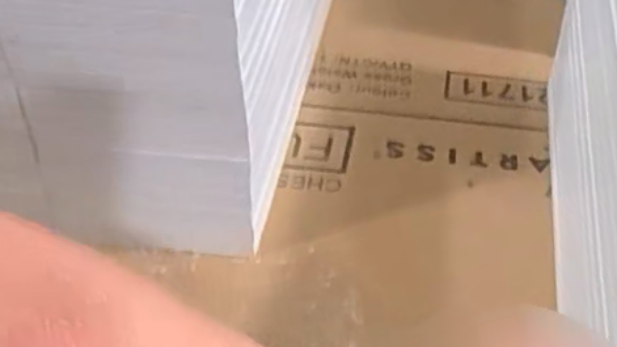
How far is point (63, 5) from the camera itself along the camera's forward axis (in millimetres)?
497

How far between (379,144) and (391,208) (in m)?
0.082

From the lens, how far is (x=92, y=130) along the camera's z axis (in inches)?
22.18

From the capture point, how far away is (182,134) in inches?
21.70

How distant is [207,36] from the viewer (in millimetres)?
495

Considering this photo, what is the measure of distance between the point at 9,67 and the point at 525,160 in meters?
0.405

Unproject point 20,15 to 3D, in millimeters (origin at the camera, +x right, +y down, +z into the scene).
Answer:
(-161, -91, 505)

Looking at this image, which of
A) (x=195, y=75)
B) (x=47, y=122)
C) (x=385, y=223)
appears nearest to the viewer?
(x=195, y=75)

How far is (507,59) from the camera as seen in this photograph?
2.627 feet

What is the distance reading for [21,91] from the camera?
54.8 centimetres

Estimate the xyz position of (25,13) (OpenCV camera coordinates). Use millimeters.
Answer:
(-158, -92, 504)

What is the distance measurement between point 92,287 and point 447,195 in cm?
40.6

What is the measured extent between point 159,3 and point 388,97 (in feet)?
1.051

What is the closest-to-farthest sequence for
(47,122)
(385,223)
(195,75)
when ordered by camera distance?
(195,75)
(47,122)
(385,223)

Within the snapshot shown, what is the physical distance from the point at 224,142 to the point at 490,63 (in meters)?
0.349

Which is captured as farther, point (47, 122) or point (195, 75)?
point (47, 122)

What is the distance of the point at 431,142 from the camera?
0.708 meters

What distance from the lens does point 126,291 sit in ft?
1.001

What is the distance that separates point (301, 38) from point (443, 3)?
0.867 feet

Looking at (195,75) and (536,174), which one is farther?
(536,174)

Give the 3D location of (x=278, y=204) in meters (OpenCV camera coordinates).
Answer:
(-0.021, 0.024, 0.654)

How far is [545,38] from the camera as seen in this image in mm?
865
